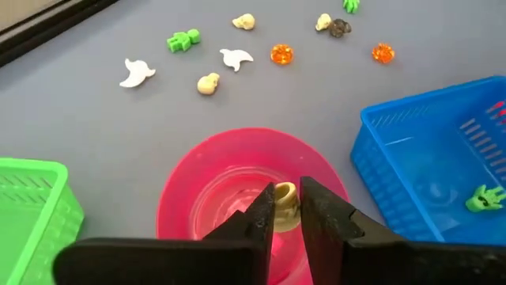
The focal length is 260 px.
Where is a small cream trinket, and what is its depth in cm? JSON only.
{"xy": [285, 192], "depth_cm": 9.9}
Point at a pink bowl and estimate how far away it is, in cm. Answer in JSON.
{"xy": [238, 169], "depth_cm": 20.3}
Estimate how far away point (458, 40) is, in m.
0.333
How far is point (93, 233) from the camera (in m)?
0.179
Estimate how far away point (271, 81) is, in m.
0.263
